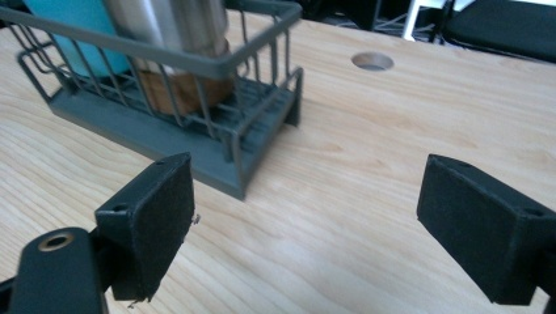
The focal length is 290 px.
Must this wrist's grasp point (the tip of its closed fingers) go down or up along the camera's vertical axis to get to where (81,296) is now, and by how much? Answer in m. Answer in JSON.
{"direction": "down", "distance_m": 0.016}

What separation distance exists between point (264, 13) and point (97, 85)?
0.150 meters

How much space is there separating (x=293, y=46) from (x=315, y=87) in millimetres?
105

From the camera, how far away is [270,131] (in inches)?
8.34

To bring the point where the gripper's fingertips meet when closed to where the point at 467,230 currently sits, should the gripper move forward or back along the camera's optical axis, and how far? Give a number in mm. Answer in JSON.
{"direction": "back", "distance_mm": 39}

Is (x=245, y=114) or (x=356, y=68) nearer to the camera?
(x=245, y=114)

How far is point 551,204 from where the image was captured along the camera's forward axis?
0.630 feet

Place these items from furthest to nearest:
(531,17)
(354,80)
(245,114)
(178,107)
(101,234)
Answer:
(531,17) → (354,80) → (245,114) → (178,107) → (101,234)

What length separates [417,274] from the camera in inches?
6.36

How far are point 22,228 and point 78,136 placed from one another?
95mm

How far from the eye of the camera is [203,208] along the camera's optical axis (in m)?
0.197

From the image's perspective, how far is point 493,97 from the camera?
0.926ft

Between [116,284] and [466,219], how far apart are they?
3.43 inches

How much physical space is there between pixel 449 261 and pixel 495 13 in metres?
1.056

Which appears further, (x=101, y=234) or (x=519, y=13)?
(x=519, y=13)

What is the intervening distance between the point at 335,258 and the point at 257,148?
8.9 cm

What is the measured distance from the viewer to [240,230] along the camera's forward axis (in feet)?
0.605

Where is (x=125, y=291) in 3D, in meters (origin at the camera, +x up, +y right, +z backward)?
(-0.031, -0.035, -0.065)

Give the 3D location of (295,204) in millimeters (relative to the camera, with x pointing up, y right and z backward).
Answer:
(-33, 13, -198)

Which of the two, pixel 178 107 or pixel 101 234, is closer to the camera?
pixel 101 234

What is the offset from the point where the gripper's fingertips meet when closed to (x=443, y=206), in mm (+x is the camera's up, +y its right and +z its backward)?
(-8, 39, 31)

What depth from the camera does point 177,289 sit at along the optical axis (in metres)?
0.159

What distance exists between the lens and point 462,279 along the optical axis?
0.159 meters

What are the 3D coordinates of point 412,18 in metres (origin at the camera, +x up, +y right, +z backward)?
(0.755, 0.737, -1.548)

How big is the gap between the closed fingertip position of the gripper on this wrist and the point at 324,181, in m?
0.104

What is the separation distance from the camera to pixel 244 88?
23.7 cm

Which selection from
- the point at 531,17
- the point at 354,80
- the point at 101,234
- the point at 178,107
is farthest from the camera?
the point at 531,17
